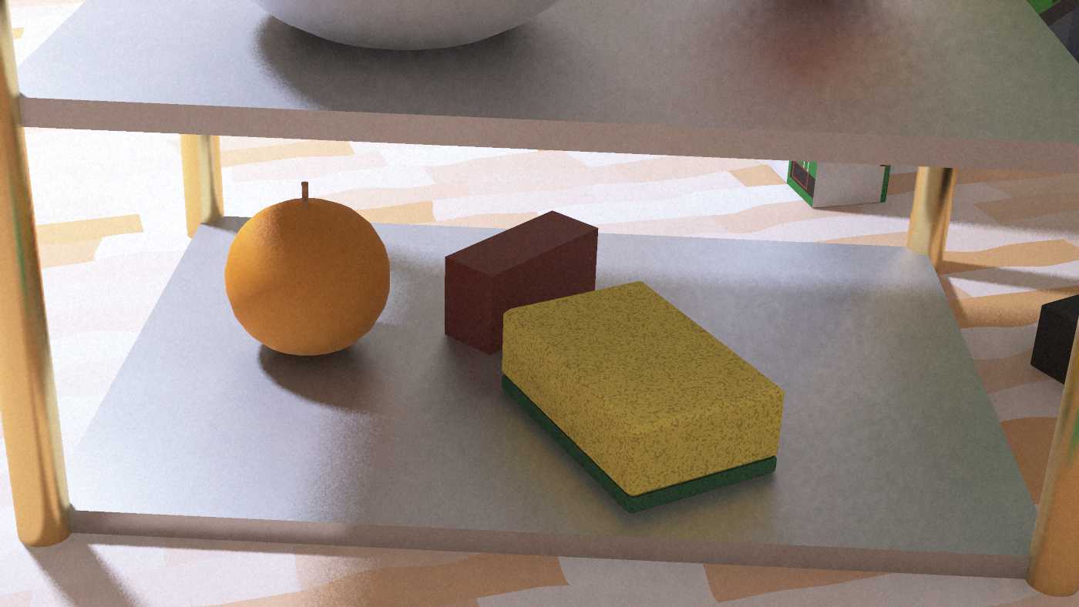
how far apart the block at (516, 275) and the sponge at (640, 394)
About 105 millimeters.
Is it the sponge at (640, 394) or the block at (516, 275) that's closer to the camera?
The sponge.
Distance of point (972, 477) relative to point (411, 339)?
About 221 millimeters.
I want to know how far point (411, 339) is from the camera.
About 633 millimeters.
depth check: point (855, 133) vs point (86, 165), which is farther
Point (86, 165).
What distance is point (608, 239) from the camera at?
About 724 millimeters.
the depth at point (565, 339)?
About 567 millimeters.
